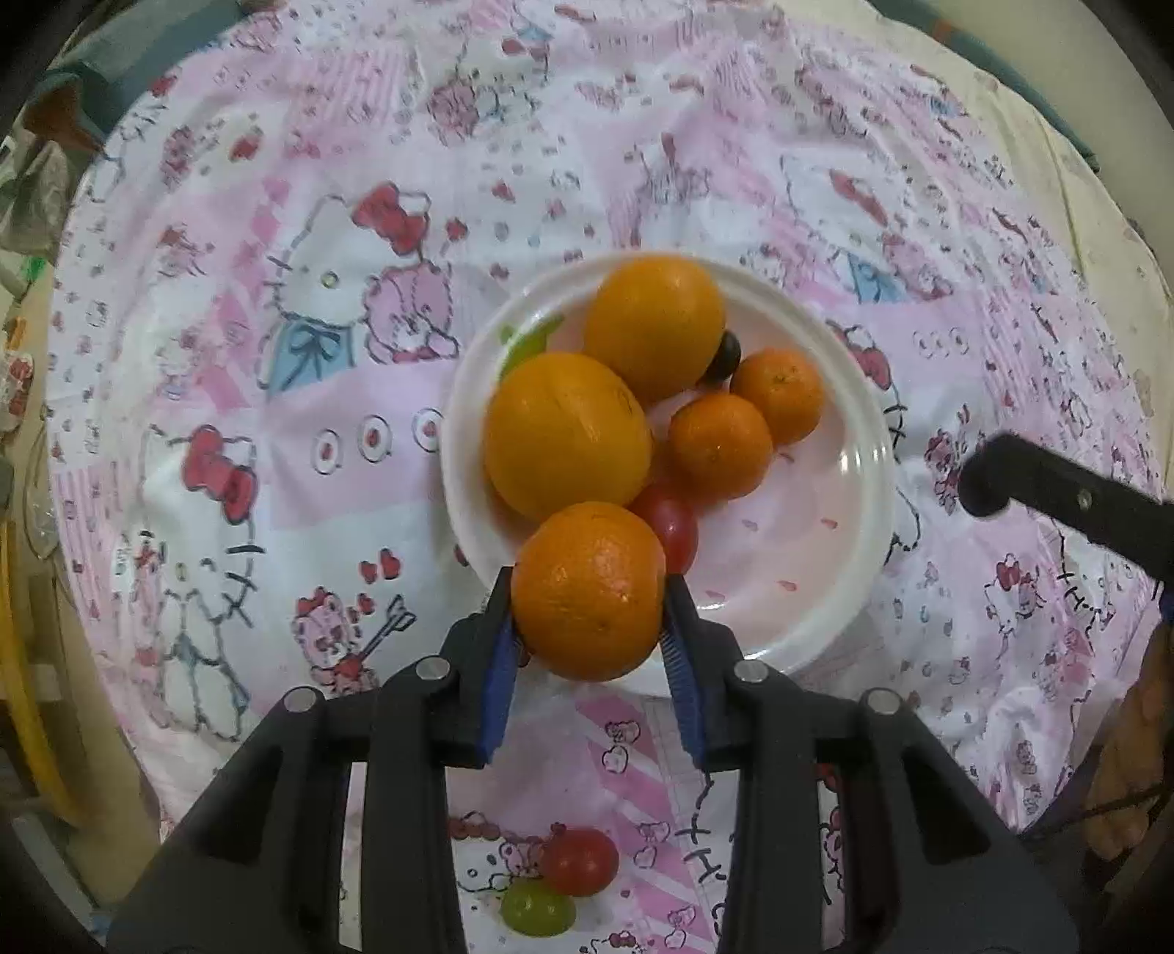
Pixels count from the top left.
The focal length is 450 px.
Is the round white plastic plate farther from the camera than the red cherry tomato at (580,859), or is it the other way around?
It's the round white plastic plate.

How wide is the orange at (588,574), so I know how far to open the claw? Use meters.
Somewhere near 0.035 m.

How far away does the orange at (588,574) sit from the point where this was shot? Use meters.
Depth: 0.098 m.

